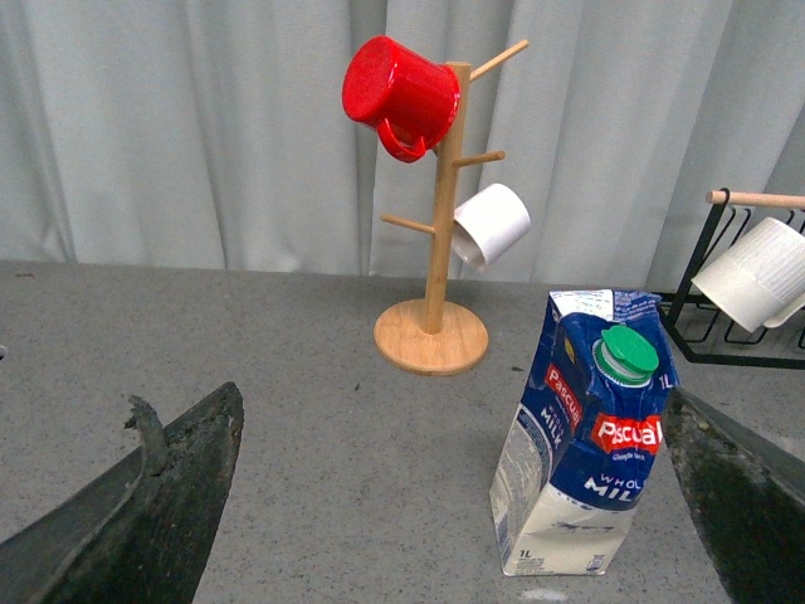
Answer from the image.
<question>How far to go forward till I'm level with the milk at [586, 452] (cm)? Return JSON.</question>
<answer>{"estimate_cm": 11.5}</answer>
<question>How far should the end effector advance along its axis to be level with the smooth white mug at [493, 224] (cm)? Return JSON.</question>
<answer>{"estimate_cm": 39.4}</answer>
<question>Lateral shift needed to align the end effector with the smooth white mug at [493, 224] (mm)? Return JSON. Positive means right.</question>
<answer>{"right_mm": 83}</answer>
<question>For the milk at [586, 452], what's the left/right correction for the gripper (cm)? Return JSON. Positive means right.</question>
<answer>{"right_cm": 9.0}</answer>
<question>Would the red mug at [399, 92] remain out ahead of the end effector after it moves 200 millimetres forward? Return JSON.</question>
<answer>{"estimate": true}</answer>
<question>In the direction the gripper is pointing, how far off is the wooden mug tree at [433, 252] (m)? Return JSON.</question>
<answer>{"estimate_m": 0.397}</answer>
